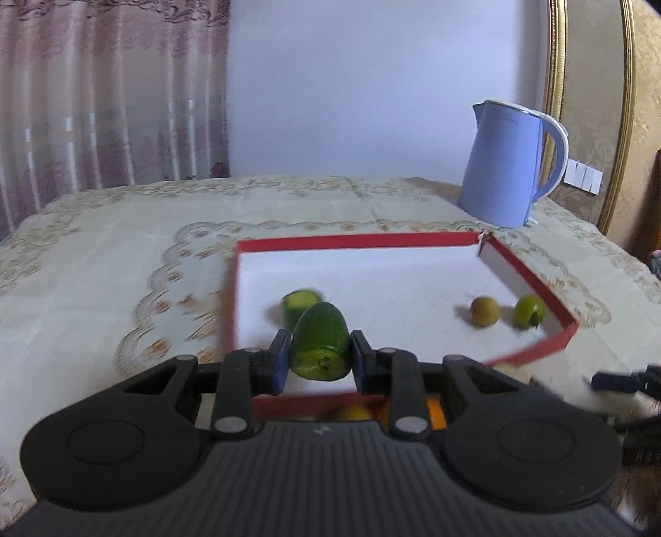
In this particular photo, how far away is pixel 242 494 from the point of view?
0.133 feet

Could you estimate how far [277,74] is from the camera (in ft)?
3.375

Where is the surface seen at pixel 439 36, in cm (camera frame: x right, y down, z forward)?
(40.8, -78.6, 80.1)

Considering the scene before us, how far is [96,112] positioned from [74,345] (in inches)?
32.02

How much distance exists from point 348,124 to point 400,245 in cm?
87.8

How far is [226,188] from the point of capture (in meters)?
0.542

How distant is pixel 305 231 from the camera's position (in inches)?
16.03

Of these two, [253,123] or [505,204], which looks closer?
[505,204]

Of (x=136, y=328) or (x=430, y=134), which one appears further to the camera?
(x=430, y=134)

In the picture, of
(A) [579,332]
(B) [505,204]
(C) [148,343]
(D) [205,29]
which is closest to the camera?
(C) [148,343]

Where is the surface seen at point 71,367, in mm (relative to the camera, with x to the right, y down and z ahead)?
(-206, 87, 179)

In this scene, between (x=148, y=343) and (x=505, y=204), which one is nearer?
(x=148, y=343)

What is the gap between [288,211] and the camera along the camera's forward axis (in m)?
0.469

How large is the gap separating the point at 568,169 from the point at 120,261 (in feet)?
3.986

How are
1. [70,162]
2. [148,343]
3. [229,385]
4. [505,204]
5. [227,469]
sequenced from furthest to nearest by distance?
[70,162] → [505,204] → [148,343] → [229,385] → [227,469]

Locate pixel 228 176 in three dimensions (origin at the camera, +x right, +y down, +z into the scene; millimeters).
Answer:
(-418, -380, 1294)

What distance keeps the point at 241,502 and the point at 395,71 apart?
3.838 feet

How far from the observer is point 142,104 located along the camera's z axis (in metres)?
0.753

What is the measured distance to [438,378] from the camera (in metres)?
0.090

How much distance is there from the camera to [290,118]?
1111 millimetres

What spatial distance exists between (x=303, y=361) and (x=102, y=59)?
0.990m

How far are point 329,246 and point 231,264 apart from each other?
0.356ft

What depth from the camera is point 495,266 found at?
1.139 feet
